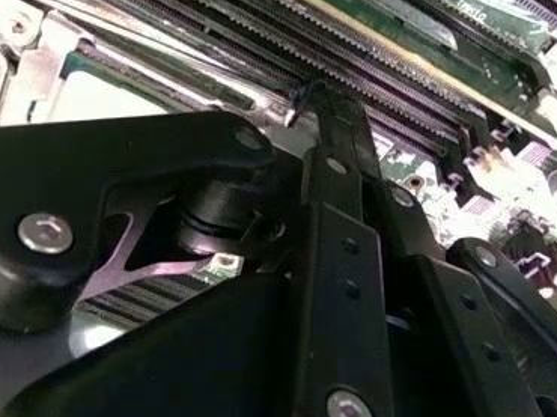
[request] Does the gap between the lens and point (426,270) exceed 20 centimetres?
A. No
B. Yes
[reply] A
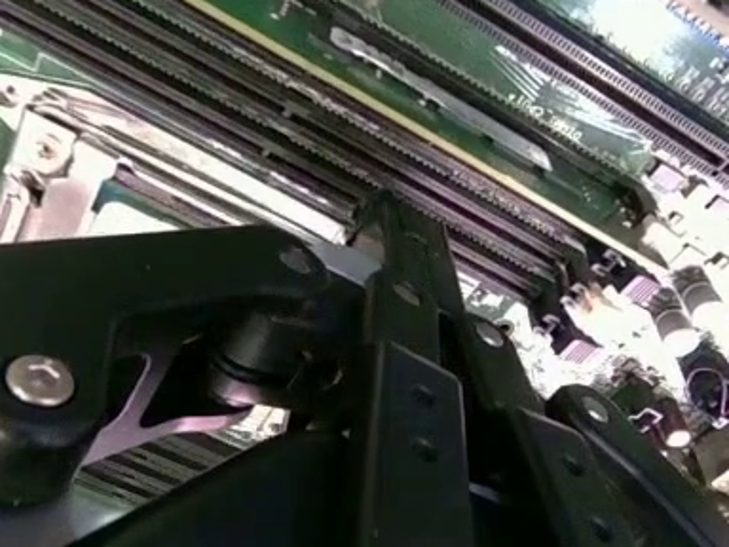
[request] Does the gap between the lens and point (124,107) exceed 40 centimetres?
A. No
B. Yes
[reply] A
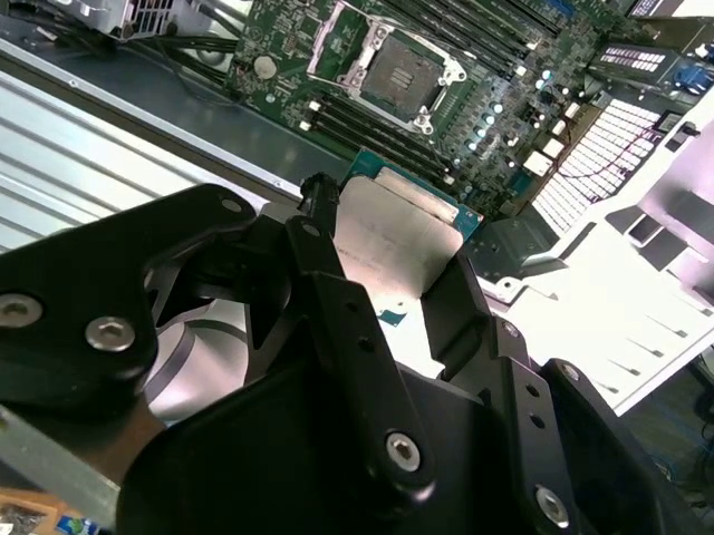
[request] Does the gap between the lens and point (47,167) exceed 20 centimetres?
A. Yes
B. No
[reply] A
